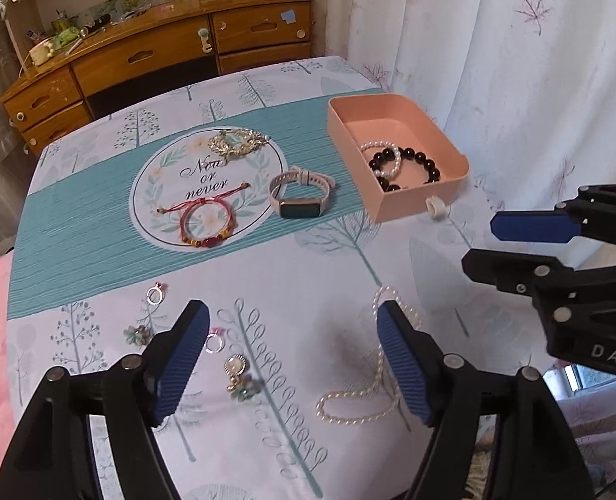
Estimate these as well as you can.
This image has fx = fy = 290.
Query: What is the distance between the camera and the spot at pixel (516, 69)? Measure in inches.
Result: 10.9 in
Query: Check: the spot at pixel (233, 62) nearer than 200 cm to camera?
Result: yep
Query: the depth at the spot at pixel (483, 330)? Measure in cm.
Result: 24.0 cm
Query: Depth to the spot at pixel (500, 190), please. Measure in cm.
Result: 43.8 cm
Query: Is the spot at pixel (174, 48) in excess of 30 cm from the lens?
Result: yep
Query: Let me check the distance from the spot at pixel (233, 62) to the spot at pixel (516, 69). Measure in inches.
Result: 34.1 in
